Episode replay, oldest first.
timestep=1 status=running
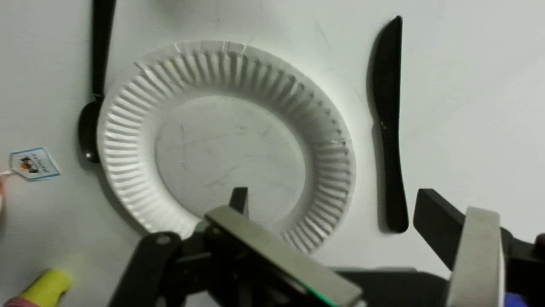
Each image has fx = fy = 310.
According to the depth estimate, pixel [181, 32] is 23.5 centimetres from the camera.
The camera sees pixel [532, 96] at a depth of 22.0 centimetres.
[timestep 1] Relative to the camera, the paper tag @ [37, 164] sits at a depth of 31.9 centimetres.
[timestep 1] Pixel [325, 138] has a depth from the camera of 24.9 centimetres.
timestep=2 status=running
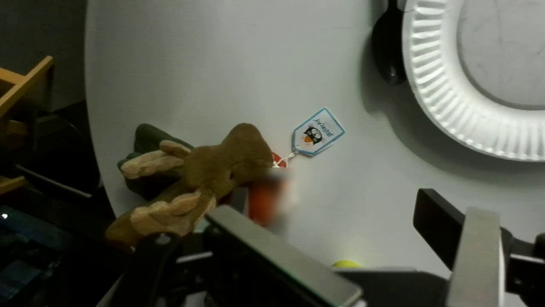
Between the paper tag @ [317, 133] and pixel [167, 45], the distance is 17.3 centimetres.
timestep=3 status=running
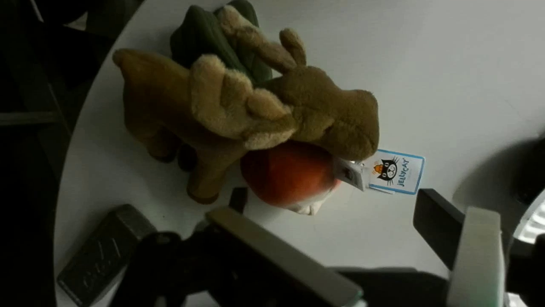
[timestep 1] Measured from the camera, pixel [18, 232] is 38.0 centimetres away.
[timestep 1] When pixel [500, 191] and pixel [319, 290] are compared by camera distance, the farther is pixel [500, 191].
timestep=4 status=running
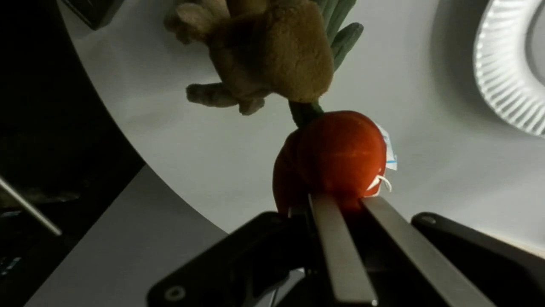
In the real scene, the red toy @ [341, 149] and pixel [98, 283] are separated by 147.6 centimetres, point to point.
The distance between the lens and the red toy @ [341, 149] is 13.4 centimetres.
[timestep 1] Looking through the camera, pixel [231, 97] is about 25.2 centimetres away.
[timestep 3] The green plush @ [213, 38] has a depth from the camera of 24.7 centimetres.
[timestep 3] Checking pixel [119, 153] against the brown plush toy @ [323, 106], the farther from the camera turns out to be pixel [119, 153].
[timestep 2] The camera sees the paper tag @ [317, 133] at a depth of 31.2 centimetres.
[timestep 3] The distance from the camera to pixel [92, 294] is 33.3 centimetres.
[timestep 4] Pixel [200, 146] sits 50.4 centimetres from the camera.
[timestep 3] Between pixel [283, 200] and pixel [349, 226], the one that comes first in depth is pixel [283, 200].
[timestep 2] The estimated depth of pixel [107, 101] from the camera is 35.8 centimetres.
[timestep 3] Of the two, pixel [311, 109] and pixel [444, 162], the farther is pixel [444, 162].
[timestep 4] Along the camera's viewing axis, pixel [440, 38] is 29.4 centimetres out.
